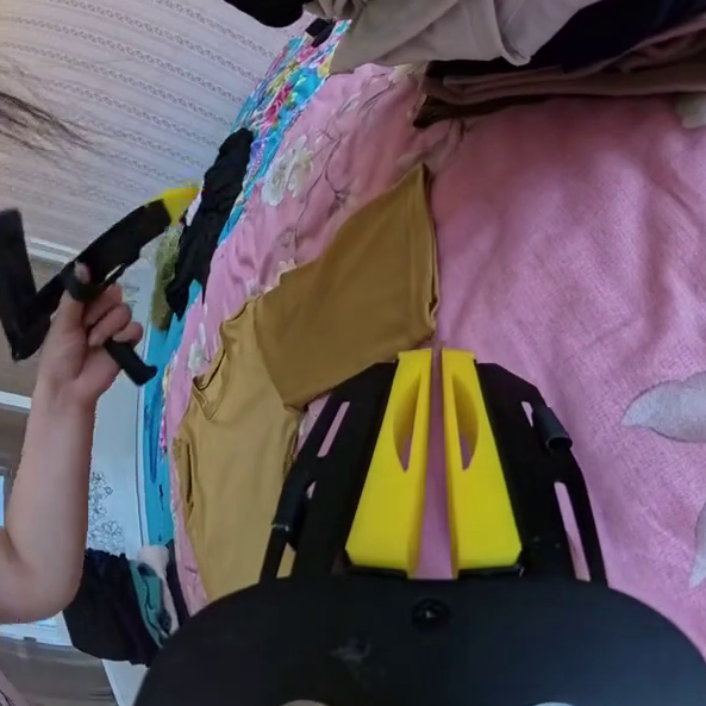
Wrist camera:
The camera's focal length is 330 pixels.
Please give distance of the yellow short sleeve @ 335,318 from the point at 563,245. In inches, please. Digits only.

8

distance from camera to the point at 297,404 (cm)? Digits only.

35

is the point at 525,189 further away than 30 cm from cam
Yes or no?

No.

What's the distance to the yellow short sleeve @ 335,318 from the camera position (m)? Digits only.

0.32

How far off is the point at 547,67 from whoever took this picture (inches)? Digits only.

6

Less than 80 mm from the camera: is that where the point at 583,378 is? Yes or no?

No.

